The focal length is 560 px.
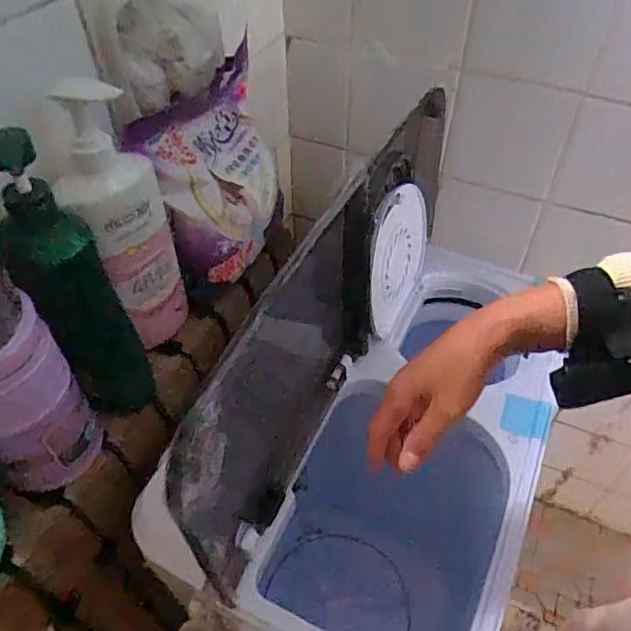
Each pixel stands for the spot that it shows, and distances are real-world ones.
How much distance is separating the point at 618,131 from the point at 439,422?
1.711ft

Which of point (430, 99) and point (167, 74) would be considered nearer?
point (167, 74)

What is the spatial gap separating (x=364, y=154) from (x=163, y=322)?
43.4 centimetres

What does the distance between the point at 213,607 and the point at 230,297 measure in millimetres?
319

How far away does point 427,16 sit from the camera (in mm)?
616

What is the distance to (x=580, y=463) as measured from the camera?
1131mm

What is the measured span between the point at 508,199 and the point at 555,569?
77.8 centimetres

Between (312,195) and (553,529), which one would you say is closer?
(312,195)

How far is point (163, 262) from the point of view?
0.558 m

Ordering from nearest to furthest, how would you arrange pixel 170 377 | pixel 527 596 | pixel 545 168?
pixel 170 377 < pixel 545 168 < pixel 527 596

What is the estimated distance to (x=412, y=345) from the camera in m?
0.907

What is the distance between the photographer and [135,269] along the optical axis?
1.752 feet

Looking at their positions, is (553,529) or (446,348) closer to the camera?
(446,348)

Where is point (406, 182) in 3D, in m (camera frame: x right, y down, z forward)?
(0.114, -0.165, 0.700)

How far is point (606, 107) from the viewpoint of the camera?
2.201ft

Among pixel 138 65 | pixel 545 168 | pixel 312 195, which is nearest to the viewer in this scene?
pixel 138 65

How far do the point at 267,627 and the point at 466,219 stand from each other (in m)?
0.624

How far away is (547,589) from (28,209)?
3.820 feet

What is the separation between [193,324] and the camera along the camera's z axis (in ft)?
2.037

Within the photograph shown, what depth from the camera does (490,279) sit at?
31.83 inches

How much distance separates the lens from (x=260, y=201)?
642 mm

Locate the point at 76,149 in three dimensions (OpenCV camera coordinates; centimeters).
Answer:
(-18.9, -13.2, 45.0)

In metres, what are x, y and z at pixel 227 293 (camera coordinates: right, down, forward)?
(-0.101, -0.026, 0.644)
